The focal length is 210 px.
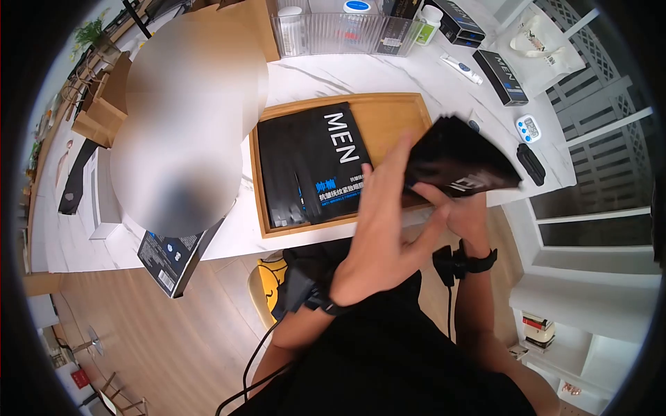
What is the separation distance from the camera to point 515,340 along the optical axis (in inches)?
40.31

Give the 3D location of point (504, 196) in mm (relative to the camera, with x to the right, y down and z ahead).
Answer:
(322, -36, 338)

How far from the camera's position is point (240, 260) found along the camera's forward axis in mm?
1059

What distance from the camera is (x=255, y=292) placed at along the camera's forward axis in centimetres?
57.5

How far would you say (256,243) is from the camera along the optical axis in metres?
0.283

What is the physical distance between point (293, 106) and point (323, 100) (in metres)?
0.045

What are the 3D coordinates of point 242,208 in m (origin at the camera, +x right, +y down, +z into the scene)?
(-0.146, -0.009, 0.284)

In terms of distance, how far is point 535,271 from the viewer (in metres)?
1.143

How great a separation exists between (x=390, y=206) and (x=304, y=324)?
21.6 cm

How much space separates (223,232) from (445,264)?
13.09 inches

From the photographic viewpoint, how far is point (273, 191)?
0.272 metres

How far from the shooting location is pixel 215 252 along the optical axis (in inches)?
10.89

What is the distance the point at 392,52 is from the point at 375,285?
40.5 cm

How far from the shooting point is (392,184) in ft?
0.616

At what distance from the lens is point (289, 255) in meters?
0.550

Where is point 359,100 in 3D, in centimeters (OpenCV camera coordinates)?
(2.5, -17.4, 29.3)
